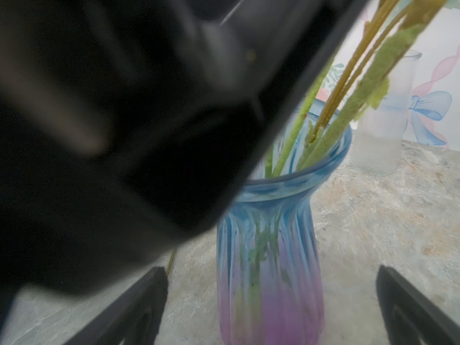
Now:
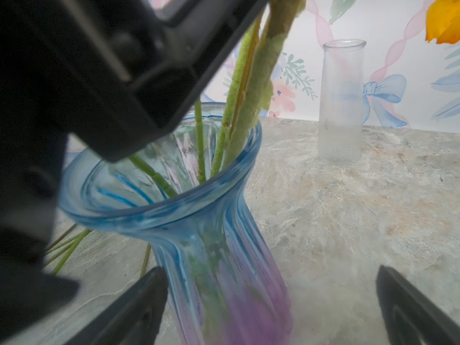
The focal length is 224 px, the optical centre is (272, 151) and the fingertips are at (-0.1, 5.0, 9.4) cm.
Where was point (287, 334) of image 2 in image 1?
[317, 337]
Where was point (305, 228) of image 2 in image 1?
[336, 233]
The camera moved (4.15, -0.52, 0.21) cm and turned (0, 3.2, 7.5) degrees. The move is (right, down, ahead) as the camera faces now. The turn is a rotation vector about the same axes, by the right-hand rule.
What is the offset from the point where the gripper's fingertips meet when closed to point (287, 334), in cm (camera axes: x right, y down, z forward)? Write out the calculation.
Same point in image 1: (317, 337)
Lens distortion: small
Corrected for the turn = (317, 337) rotated by (0, -3.2, -7.5) degrees = (328, 328)
Disparity in x = 328 - 287 = 41 px
Pixels from centre = 328 - 272 = 56 px
Depth = (focal length * move right - pixels from centre * move ahead) / disparity = (224 * 4.15 - 56 * 0.21) / 41 = (929.6 - 11.76) / 41 = 917.84 / 41 = 22.4 cm
Right of the camera ~ 1.6 cm
Down from the camera ~ 17.2 cm
From the fingertips = (right, down, depth) - fingertips = (1.6, 17.2, 22.4) - (-0.1, 5.0, 9.4) = (1.7, 12.2, 13.0) cm
Would the fingertips close on that exact spot? no
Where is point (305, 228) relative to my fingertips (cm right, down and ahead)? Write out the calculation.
Same point in image 1: (336, 233)
Lens distortion: small
Corrected for the turn = (336, 233) rotated by (0, -3.2, -7.5) degrees = (333, 224)
Disparity in x = 333 - 305 = 28 px
Pixels from centre = 333 - 272 = 61 px
Depth = (focal length * move right - pixels from centre * move ahead) / disparity = (224 * 4.15 - 61 * 0.21) / 28 = (929.6 - 12.81) / 28 = 916.79 / 28 = 32.7 cm
Right of the camera ~ 4.8 cm
Down from the camera ~ 10.5 cm
From the fingertips = (right, down, depth) - fingertips = (4.8, 10.5, 32.7) - (-0.1, 5.0, 9.4) = (4.9, 5.5, 23.3) cm
Would the fingertips close on that exact spot? no
